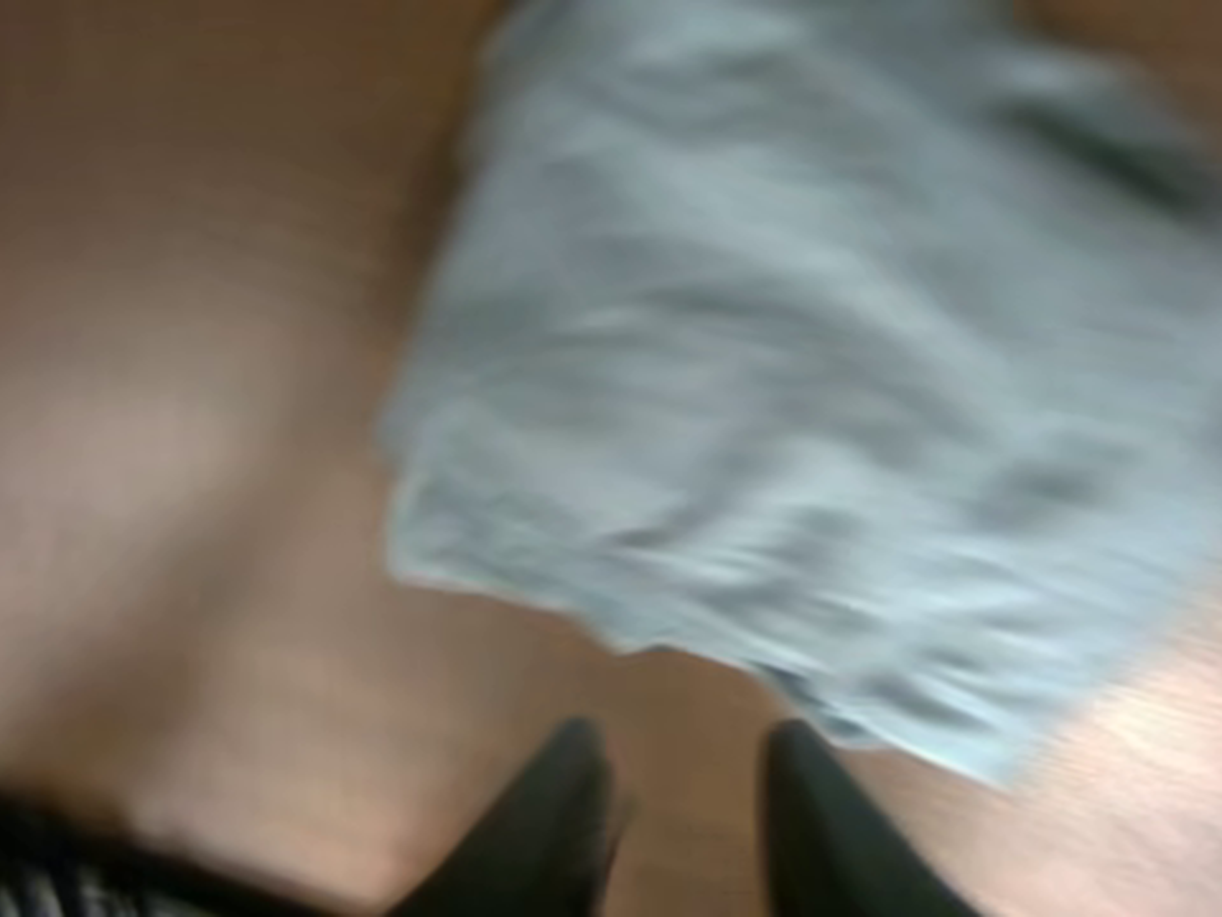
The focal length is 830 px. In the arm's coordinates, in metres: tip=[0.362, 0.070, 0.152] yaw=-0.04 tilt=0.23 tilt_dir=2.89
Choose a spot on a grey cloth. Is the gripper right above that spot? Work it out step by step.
Grey cloth: pixel (894, 365)
Going straight down, the gripper lands at: (808, 376)
Gap right in the image: about 0.024 m
Gap up in the image: about 0.005 m
Image right, in the arm's axes = (cos(yaw), sin(yaw)) = (cos(-0.04), sin(-0.04)) = (0.999, -0.040)
Image up, in the arm's axes = (-sin(yaw), cos(yaw)) = (0.040, 0.999)
Move = gap right * image right + gap up * image up = 0.024 * (0.999, -0.040) + 0.005 * (0.040, 0.999) = (0.024, 0.004) m
Goal = tip + move = (0.362, 0.070) + (0.024, 0.004) = (0.386, 0.074) m
Distance to move = sqrt(0.024^2 + 0.004^2) = 0.024 m
Lined up (within 0.02 m)? 0.024 >= 0.02, so no
